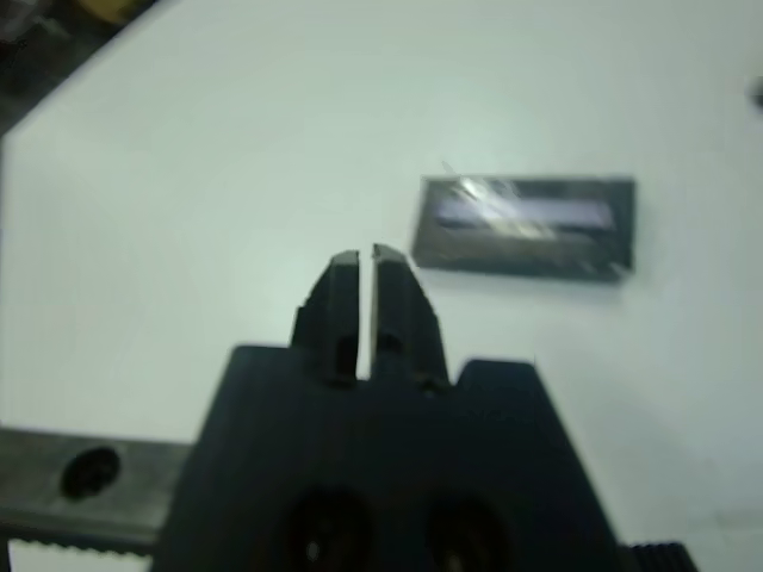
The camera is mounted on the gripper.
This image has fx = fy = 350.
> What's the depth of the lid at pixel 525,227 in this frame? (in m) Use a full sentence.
Along the camera's viewing axis, the lid at pixel 525,227 is 0.193 m out.
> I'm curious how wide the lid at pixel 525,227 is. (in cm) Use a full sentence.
Edge to edge, the lid at pixel 525,227 spans 5.5 cm.
